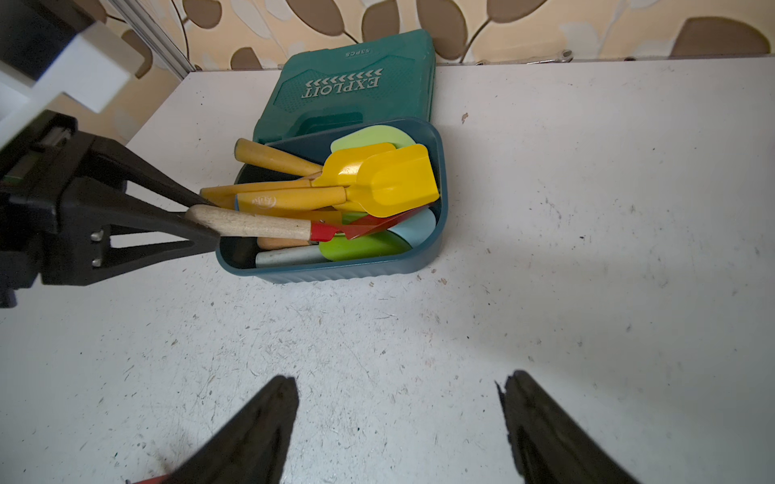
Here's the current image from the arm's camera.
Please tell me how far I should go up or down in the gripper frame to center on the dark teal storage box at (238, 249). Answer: down 5.8 centimeters
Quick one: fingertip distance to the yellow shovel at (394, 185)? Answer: 20.9 centimeters
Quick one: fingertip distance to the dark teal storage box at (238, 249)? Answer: 27.0 centimeters
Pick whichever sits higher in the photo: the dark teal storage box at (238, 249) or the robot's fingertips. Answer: the dark teal storage box at (238, 249)
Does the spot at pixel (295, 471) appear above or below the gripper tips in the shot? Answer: below
